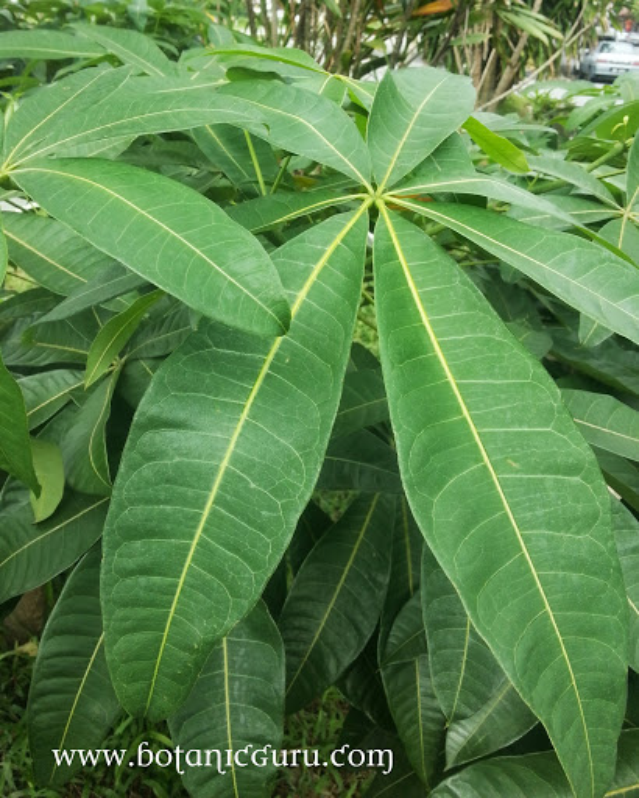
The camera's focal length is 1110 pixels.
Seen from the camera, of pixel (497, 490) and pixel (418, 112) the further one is pixel (418, 112).
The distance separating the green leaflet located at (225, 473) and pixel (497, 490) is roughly 98 millimetres.
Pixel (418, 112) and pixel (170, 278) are 179 millimetres apart.
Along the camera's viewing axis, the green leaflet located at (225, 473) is 400 millimetres out.
